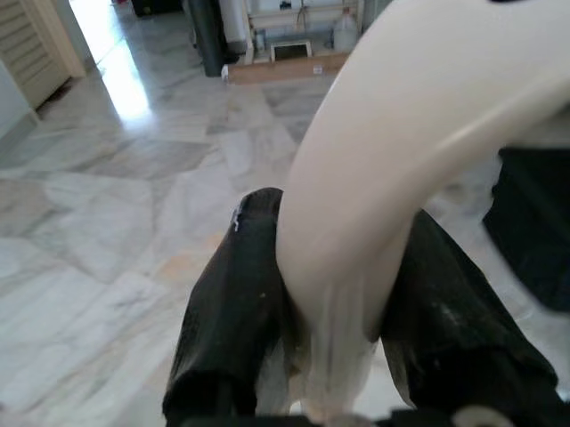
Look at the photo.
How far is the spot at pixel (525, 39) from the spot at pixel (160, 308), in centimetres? 101.4
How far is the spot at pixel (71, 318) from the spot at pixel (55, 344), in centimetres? 7.6
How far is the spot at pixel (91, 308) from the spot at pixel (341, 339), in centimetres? 108.9
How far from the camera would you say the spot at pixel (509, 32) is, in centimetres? 6.2
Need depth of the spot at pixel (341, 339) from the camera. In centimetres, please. 6.9
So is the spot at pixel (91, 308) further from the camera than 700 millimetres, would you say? yes
